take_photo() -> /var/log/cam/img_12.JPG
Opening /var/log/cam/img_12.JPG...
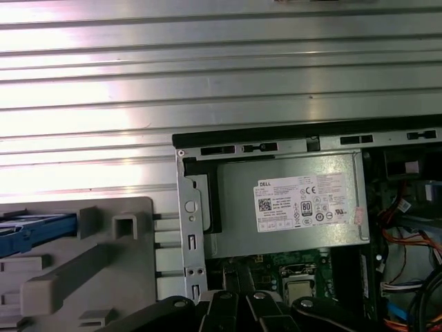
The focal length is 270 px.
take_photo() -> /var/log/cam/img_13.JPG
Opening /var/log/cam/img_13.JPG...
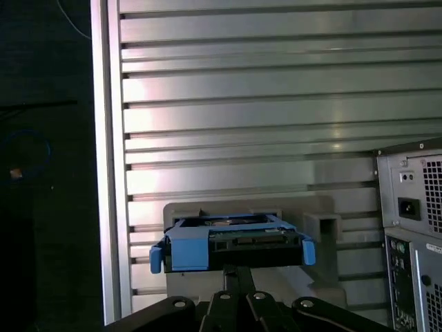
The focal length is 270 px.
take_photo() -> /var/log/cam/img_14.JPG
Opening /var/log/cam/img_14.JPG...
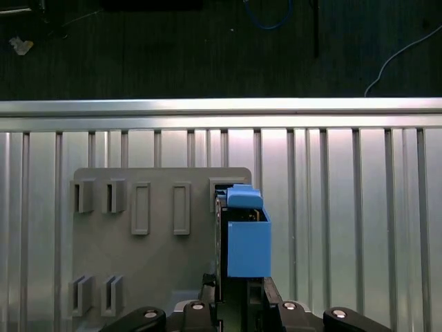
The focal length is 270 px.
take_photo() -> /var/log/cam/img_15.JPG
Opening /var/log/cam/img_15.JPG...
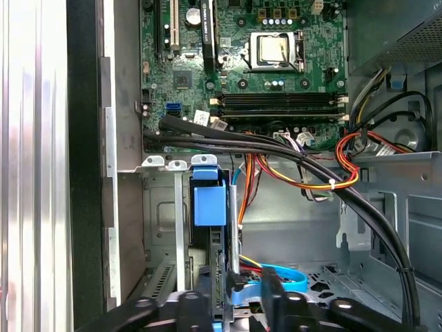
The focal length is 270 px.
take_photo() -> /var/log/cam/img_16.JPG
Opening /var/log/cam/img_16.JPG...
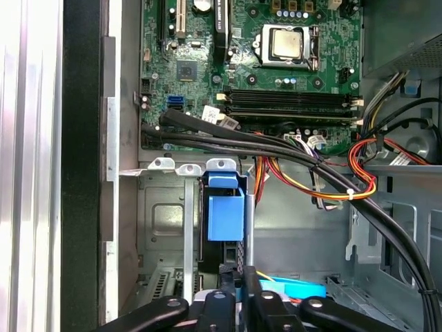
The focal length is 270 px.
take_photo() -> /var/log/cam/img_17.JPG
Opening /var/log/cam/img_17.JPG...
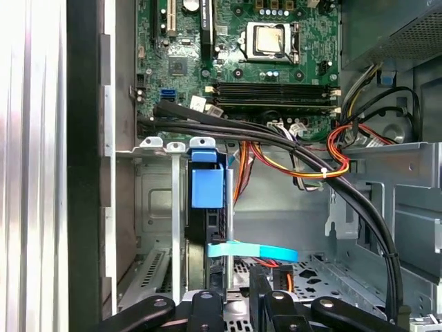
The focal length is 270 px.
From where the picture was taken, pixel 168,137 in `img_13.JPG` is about 0.353 metres away.
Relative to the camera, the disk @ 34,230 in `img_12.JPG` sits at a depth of 0.255 metres.
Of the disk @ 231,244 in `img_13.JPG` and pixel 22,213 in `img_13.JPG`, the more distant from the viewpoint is pixel 22,213 in `img_13.JPG`.
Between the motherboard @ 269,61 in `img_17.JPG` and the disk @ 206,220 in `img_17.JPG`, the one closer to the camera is the disk.
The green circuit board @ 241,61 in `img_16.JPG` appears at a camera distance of 0.302 metres.
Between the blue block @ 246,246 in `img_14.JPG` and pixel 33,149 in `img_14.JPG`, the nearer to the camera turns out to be the blue block @ 246,246 in `img_14.JPG`.
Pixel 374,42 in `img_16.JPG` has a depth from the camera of 0.300 metres.
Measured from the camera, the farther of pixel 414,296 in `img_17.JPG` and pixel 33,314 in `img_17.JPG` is pixel 33,314 in `img_17.JPG`.
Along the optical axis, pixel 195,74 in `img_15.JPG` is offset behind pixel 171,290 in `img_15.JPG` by 0.074 metres.
